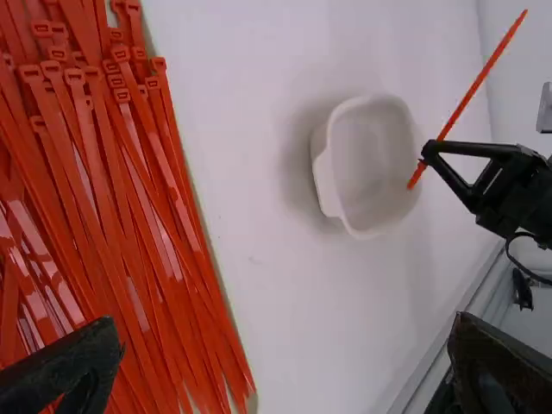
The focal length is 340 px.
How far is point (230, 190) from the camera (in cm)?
28.0
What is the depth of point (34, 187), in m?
0.17
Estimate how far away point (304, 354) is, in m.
0.34
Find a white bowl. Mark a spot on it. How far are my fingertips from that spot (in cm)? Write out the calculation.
Where the fingertips would meet: pixel (285, 332), depth: about 9.5 cm
White bowl: pixel (363, 153), depth: about 41.8 cm
Forward = object depth - fingertip depth = 41.8 - 9.5 = 32.3 cm
Right of the fingertips: about 9.9 cm
Down from the fingertips: about -10.5 cm
Total distance = sqrt(forward^2 + right^2 + down^2) = sqrt(32.3^2 + 9.9^2 + (-10.5)^2) = 35.4 cm
